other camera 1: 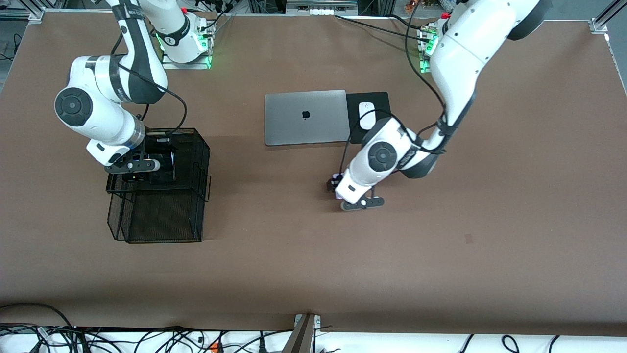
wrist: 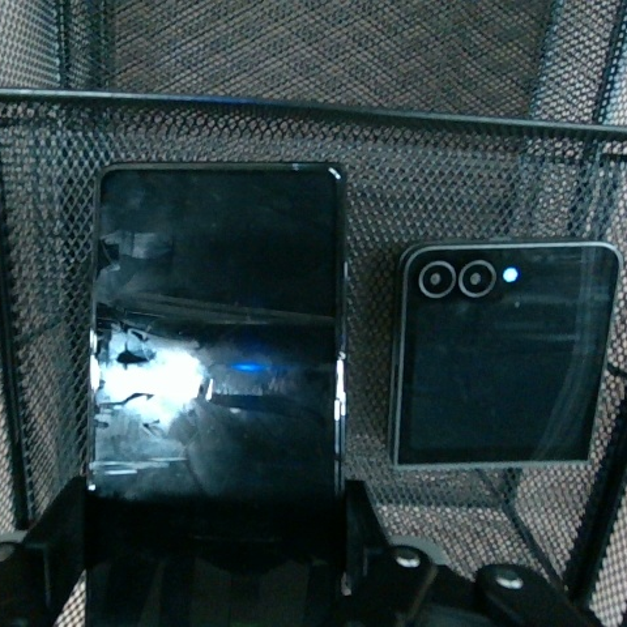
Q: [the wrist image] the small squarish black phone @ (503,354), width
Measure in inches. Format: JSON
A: {"estimate_in": 3}
